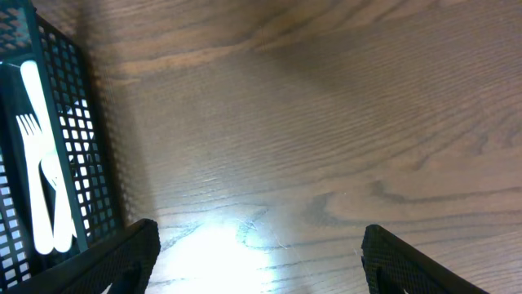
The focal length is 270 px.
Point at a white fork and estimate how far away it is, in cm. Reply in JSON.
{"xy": [29, 129], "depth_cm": 29.6}
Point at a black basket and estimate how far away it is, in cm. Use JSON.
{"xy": [33, 41], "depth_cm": 22.4}
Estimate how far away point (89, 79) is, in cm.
30.7
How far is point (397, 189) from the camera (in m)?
0.31
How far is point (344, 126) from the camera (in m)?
0.31
